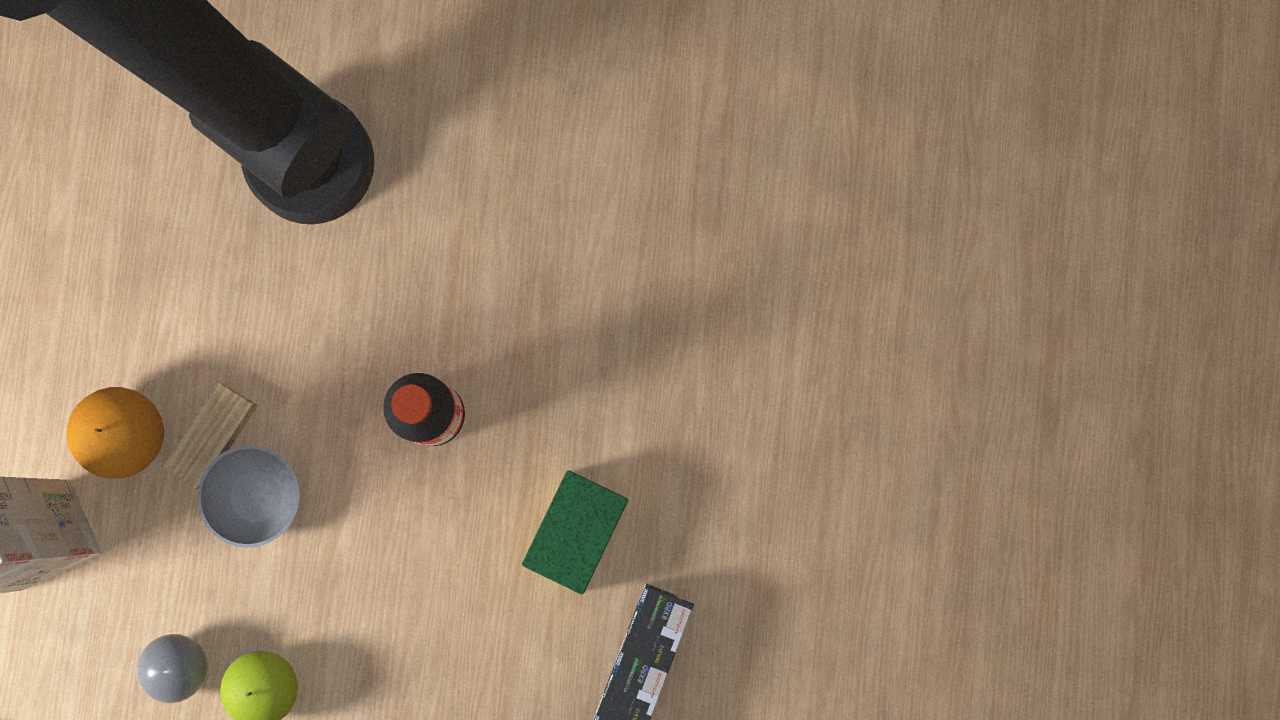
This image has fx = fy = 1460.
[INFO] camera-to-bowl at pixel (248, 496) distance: 4.1 ft.
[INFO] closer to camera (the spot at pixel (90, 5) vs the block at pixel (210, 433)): The spot at pixel (90, 5).
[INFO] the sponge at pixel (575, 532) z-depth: 4.0 ft.
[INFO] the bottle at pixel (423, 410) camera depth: 3.7 ft.
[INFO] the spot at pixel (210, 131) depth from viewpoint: 3.7 ft.
